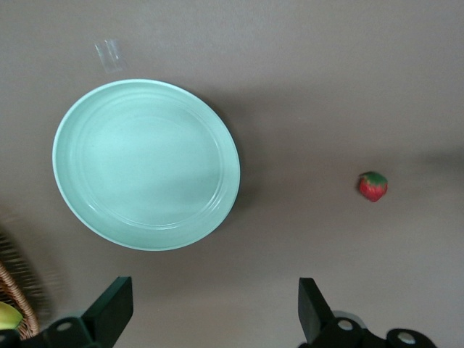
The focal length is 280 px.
the plate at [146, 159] approach depth from fingertips:
6 inches
the red strawberry approach depth from fingertips:
7 inches
shift to point the fingers at the plate:
left by 4 inches, up by 3 inches
Hand cam up/down from the gripper's centerline for the red strawberry:
up
